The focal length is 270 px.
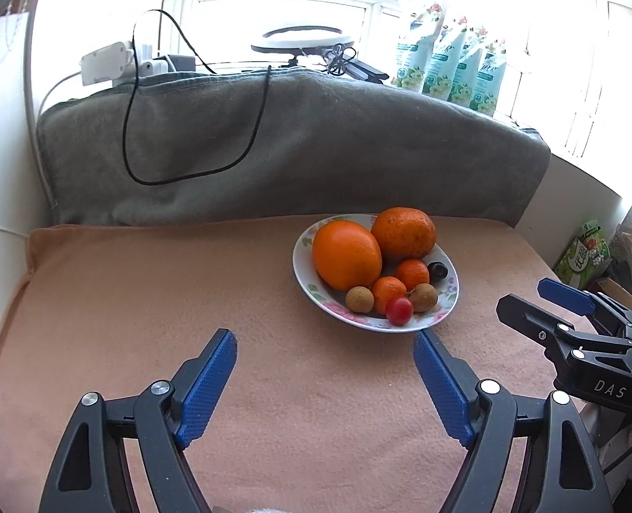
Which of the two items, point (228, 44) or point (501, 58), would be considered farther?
point (228, 44)

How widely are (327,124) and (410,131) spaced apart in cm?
10.8

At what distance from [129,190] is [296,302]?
0.262m

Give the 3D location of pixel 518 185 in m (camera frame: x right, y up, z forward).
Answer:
(0.359, 0.129, 0.371)

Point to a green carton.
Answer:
(584, 253)

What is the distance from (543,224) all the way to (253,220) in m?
0.626

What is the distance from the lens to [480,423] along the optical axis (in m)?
0.057

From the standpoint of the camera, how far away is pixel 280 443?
16.0 centimetres

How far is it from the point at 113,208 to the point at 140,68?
19.3 centimetres

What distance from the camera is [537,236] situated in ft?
1.618

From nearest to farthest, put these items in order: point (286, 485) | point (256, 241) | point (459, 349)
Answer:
point (286, 485), point (459, 349), point (256, 241)

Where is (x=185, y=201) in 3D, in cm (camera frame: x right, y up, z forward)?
(-15.9, 6.7, 29.9)

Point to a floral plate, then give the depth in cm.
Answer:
(306, 291), 23.7 cm

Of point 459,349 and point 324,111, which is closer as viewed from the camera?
point 459,349

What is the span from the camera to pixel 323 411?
18.3 centimetres

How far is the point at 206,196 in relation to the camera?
29.8 centimetres

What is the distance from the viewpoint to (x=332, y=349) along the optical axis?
0.228 meters

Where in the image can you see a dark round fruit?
[439, 271]

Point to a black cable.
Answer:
[190, 176]

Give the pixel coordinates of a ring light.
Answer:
(304, 39)

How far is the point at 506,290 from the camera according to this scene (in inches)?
11.89

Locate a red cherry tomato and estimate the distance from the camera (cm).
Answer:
(400, 310), 21.8 cm

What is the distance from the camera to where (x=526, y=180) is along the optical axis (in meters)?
0.365
